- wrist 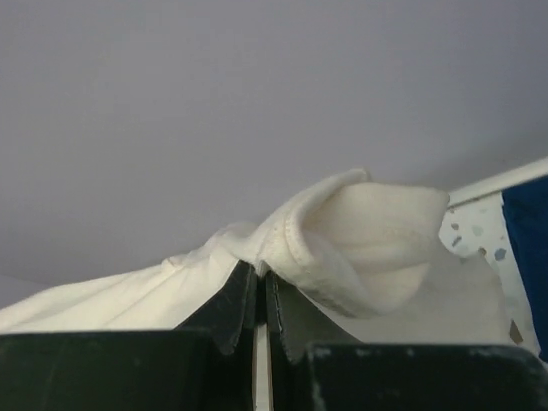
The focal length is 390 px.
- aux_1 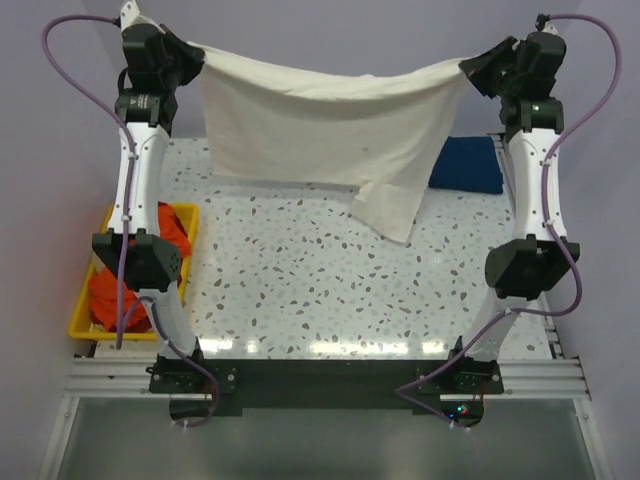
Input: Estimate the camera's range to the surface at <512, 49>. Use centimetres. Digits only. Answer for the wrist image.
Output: 33.5
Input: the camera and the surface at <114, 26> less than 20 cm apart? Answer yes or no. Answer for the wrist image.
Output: No
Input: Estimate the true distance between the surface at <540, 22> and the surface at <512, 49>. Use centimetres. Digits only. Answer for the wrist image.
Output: 2.6
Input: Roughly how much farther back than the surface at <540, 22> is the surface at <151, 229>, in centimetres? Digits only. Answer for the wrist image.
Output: 29.7
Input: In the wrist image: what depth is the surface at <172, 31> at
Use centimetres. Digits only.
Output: 30.5
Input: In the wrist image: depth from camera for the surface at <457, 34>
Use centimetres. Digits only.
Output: 31.9
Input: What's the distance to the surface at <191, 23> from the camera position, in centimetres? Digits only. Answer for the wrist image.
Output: 29.9
